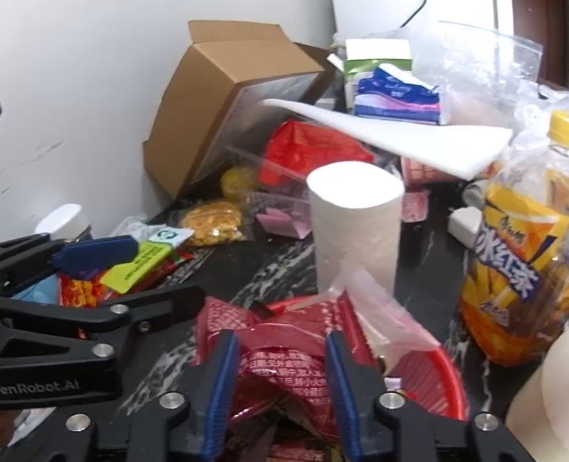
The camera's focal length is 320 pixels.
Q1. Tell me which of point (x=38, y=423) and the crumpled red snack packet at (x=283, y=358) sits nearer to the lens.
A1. The crumpled red snack packet at (x=283, y=358) is closer to the camera.

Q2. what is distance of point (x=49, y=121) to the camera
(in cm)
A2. It's 32.8 centimetres away.

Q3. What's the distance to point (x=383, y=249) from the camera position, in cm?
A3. That's 22.5 centimetres.

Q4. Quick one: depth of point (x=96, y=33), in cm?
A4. Close to 34.5 centimetres.

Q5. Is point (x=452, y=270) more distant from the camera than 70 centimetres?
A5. no

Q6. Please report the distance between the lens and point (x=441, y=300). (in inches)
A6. I'd estimate 11.2 inches.

